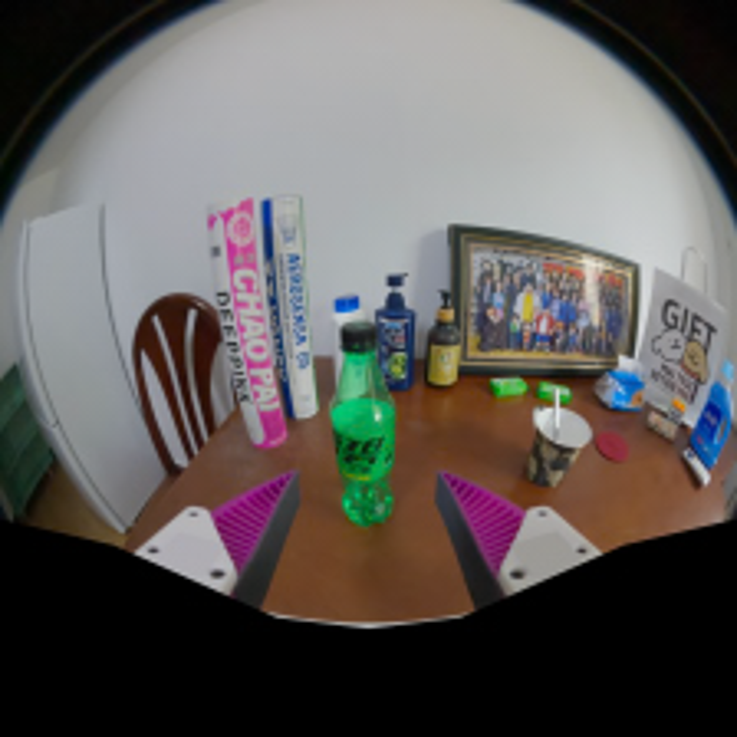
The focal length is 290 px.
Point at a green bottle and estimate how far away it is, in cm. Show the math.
Pixel: (363, 409)
Edges: (333, 424), (393, 424)
Size in pixels = 393 - 333 = 60 px
True size ≈ 5.4 cm
Depth = focal length * true size / size in pixels = 290 * 5.4 / 60 = 26.1 cm
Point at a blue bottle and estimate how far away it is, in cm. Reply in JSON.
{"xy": [396, 324], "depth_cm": 55.1}
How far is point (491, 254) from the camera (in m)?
0.595
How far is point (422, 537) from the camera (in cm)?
30.3
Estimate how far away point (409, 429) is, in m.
0.502
